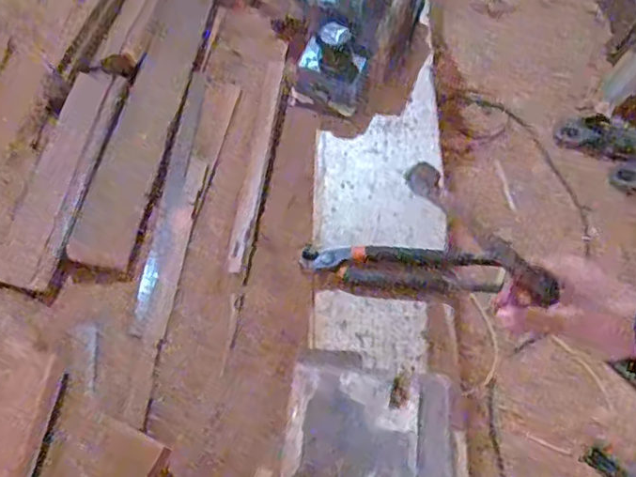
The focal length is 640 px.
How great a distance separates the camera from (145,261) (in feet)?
4.468

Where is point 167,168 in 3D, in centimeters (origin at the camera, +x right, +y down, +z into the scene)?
(-36.2, -16.9, 155.9)

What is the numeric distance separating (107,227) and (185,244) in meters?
0.164

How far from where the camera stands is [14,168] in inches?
55.15

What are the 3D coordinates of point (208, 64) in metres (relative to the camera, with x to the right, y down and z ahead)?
(-0.281, -0.447, 1.653)

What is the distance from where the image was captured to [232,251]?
1407 millimetres

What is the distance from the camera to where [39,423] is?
117.2 centimetres

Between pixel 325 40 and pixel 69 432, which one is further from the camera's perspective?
pixel 69 432

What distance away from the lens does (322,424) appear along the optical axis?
1.673 ft

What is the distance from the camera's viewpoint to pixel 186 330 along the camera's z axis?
130.9cm

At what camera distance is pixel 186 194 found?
1471 mm

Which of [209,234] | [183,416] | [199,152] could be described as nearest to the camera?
[183,416]

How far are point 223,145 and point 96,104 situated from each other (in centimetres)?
32.3

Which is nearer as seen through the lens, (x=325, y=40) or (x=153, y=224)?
(x=325, y=40)

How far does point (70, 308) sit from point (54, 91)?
573 millimetres

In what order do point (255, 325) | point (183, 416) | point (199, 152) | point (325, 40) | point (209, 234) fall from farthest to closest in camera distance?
1. point (199, 152)
2. point (209, 234)
3. point (255, 325)
4. point (183, 416)
5. point (325, 40)

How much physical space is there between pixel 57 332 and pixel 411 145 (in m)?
0.823

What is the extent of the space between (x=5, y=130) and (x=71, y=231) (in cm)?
29.9

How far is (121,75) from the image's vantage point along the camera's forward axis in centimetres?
157.7

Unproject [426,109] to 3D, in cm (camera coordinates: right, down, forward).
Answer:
(13.2, -15.6, 76.4)

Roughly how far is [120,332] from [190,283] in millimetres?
184

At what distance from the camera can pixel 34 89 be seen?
1.516 m
